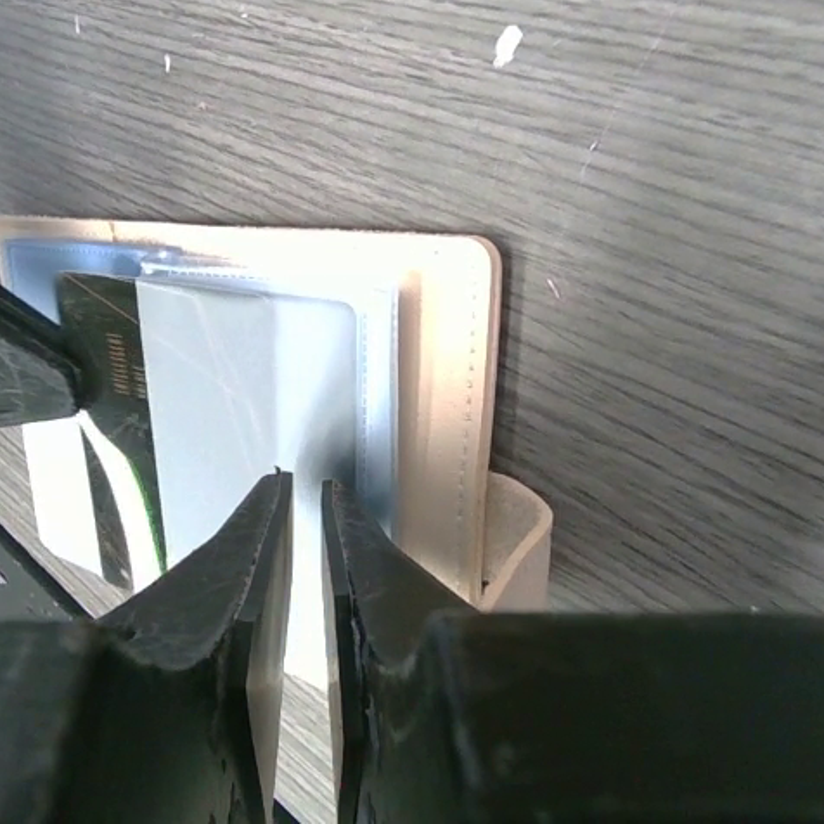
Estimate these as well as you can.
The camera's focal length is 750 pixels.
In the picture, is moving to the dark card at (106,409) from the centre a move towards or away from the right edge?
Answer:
Away from
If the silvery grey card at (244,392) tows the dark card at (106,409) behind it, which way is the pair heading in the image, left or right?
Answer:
Right
